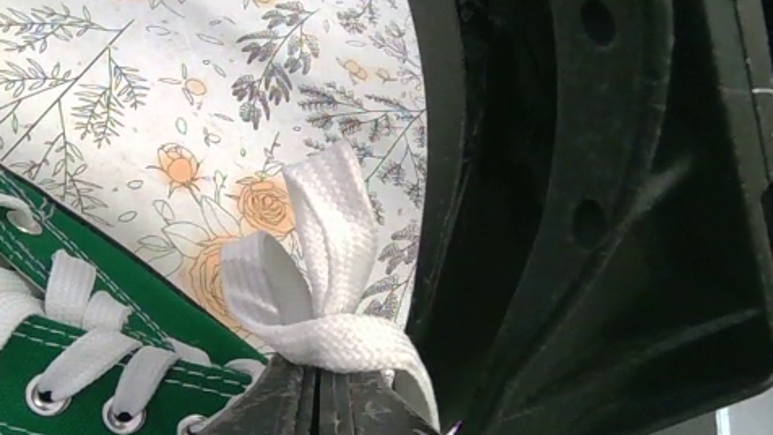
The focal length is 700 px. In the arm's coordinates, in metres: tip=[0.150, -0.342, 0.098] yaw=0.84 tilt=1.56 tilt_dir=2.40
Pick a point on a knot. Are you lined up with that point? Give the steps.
Knot: pixel (293, 309)
Where the gripper would land, going straight down: (328, 346)
Error right in the picture: about -0.018 m
Error up in the picture: about -0.010 m (measured parallel to the ground, though from here the point appears above the landing spot)
Picture right, in the arm's axes = (cos(yaw), sin(yaw)) = (cos(0.84), sin(0.84)) = (0.667, 0.745)
Picture up, in the arm's axes = (-sin(yaw), cos(yaw)) = (-0.745, 0.667)
Move = error right * picture right + error up * picture up = -0.018 * (0.667, 0.745) + (-0.010) * (-0.745, 0.667) = (-0.005, -0.020) m
New position = tip + move = (0.150, -0.342) + (-0.005, -0.020) = (0.145, -0.362) m
Length of the move = sqrt((-0.005)^2 + (-0.020)^2) = 0.021 m
Lined up (within 0.02 m)? 0.021 >= 0.02, so no
